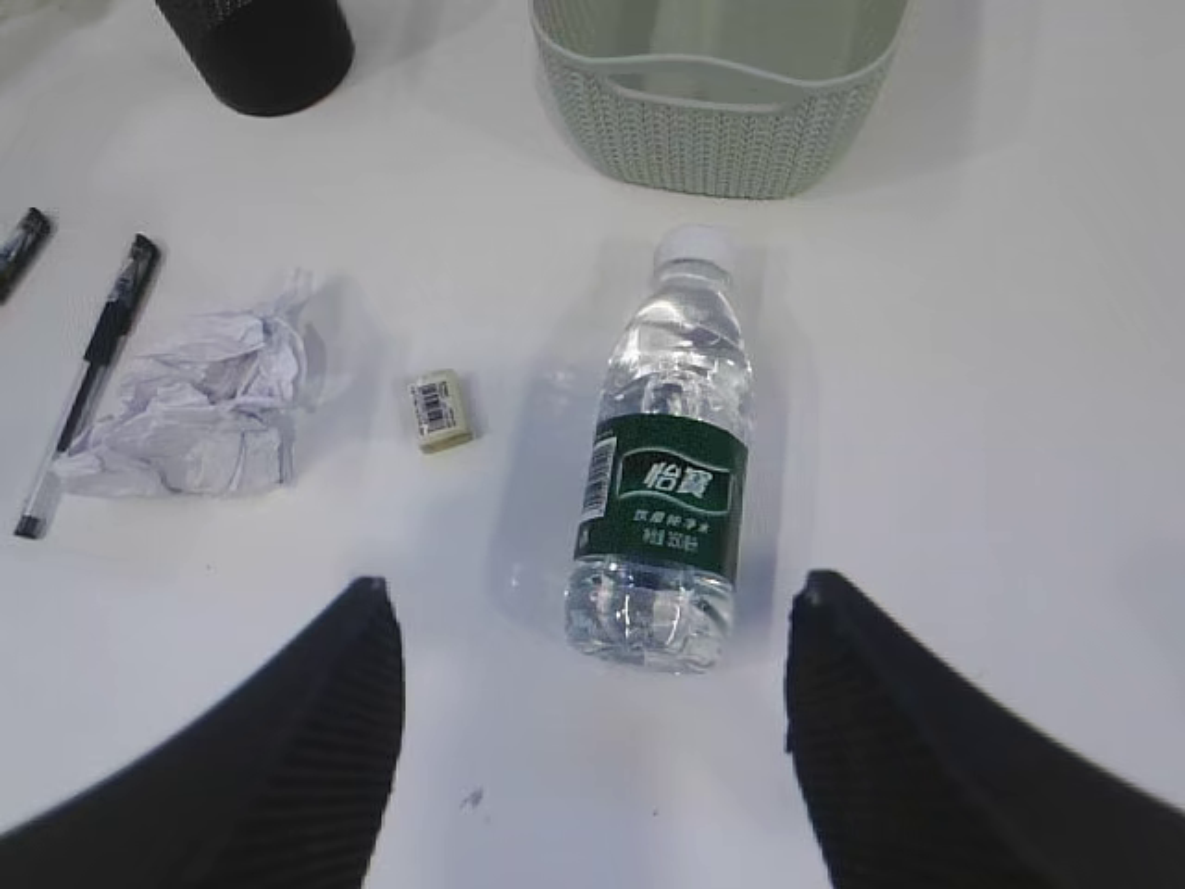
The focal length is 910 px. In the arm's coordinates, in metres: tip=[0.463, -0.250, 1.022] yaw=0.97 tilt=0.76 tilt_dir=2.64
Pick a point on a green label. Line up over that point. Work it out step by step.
Green label: at (667, 465)
Spot straight below the gripper: (635, 675)
Error right in the picture ≈ 0.015 m
Error up in the picture ≈ 0.068 m
Picture right, in the arm's axes = (cos(yaw), sin(yaw)) = (cos(0.97), sin(0.97)) = (0.565, 0.825)
Picture up, in the arm's axes = (-sin(yaw), cos(yaw)) = (-0.825, 0.565)
Move = error right × picture right + error up × picture up = 0.015 × (0.565, 0.825) + 0.068 × (-0.825, 0.565) = (-0.048, 0.051) m
New position = tip + move = (0.463, -0.250) + (-0.048, 0.051) = (0.415, -0.199) m
Length of the move = √((-0.048)² + 0.051²) = 0.070 m
Lined up before moving (within 0.02 m)? 0.070 ≥ 0.02, so no
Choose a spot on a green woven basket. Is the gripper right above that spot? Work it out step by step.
Green woven basket: at (713, 102)
Spot straight below the gripper: (635, 675)
Error right in the picture ≈ 0.038 m
Error up in the picture ≈ 0.212 m
Picture right, in the arm's axes = (cos(yaw), sin(yaw)) = (cos(0.97), sin(0.97)) = (0.565, 0.825)
Picture up, in the arm's axes = (-sin(yaw), cos(yaw)) = (-0.825, 0.565)
Move = error right × picture right + error up × picture up = 0.038 × (0.565, 0.825) + 0.212 × (-0.825, 0.565) = (-0.153, 0.151) m
New position = tip + move = (0.463, -0.250) + (-0.153, 0.151) = (0.310, -0.099) m
Length of the move = √((-0.153)² + 0.151²) = 0.215 m
Lined up (within 0.02 m)? 0.215 ≥ 0.02, so no
